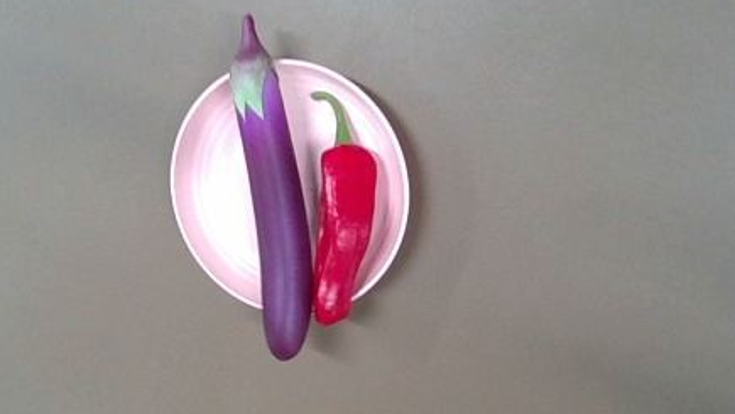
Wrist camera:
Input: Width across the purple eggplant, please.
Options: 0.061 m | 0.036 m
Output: 0.036 m
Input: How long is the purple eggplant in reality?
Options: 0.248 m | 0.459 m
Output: 0.248 m
